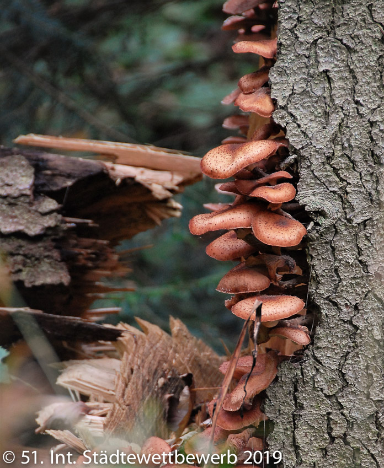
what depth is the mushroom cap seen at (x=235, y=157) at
approximately 0.516 m
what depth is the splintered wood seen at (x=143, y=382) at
approximately 0.654 m
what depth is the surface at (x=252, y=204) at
approximately 0.538 m
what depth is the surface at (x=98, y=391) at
approximately 0.707 m
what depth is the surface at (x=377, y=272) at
approximately 0.538 m
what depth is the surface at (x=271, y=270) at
approximately 0.537 m
